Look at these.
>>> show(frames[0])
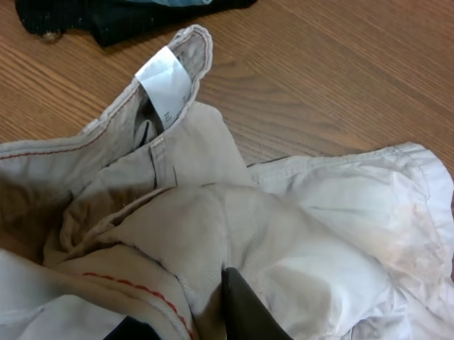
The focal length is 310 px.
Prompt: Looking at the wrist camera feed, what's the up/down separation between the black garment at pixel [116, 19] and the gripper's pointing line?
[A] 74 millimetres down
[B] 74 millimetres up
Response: B

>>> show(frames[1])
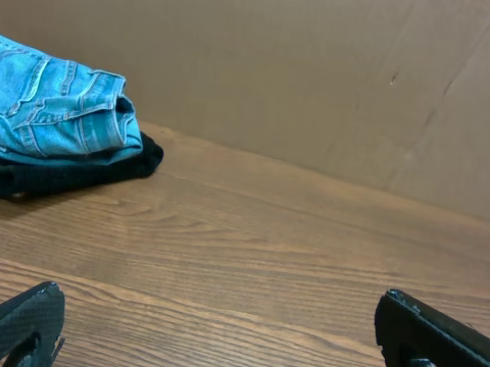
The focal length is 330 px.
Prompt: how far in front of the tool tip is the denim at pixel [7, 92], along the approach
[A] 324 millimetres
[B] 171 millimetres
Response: A

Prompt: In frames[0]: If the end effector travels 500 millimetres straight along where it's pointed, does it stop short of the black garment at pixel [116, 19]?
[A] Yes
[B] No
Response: B

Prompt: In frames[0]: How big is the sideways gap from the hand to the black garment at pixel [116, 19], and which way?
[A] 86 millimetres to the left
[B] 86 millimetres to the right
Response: A

